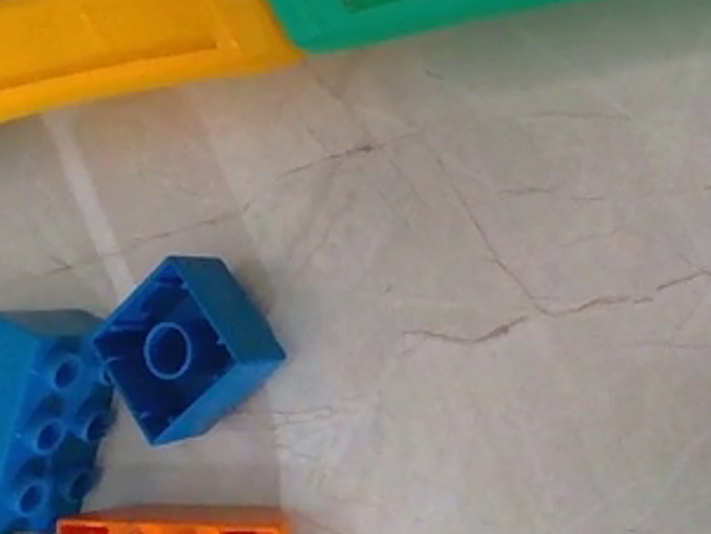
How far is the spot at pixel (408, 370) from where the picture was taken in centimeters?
The spot at pixel (408, 370) sits about 21.4 cm away.

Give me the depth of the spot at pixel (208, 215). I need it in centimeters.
24.1 cm or so.

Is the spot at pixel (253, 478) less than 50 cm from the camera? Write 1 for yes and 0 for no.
1

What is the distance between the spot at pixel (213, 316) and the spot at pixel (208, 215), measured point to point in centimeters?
Close to 3.9 cm.

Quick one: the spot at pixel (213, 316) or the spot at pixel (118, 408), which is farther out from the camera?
The spot at pixel (118, 408).

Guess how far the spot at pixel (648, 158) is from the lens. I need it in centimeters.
The camera is 19.0 cm from the spot at pixel (648, 158).

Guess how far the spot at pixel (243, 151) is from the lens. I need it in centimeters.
I'd say 23.7 cm.

